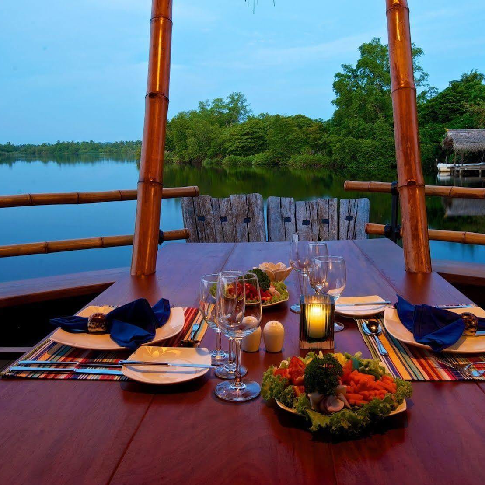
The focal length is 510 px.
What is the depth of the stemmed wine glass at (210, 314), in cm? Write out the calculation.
Endpoints: (207, 274), (217, 366)
True size ≈ 19.0 cm
Size in pixels = √((217 − 207)² + (366 − 274)²) = 93 px
Depth = focal length × true size ÷ size in pixels = 510 × 19.0 ÷ 93 = 104.2 cm
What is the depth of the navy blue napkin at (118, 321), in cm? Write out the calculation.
Endpoints: (54, 326), (168, 300)
True size ≈ 30.0 cm
Size in pixels = √((168 − 54)² + (326 − 300)²) = 117 px
Depth = focal length × true size ÷ size in pixels = 510 × 30.0 ÷ 117 = 130.8 cm
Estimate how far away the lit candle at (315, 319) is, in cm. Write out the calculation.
Endpoints: (316, 303), (316, 338)
True size ≈ 8.2 cm
Size in pixels = 338 − 303 = 35 px
Depth = focal length × true size ÷ size in pixels = 510 × 8.2 ÷ 35 = 119.5 cm
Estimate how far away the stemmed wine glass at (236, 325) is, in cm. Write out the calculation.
Endpoints: (239, 271), (237, 402)
True size ≈ 25.7 cm
Size in pixels = √((239 − 237)² + (402 − 271)²) = 131 px
Depth = focal length × true size ÷ size in pixels = 510 × 25.7 ÷ 131 = 100.1 cm
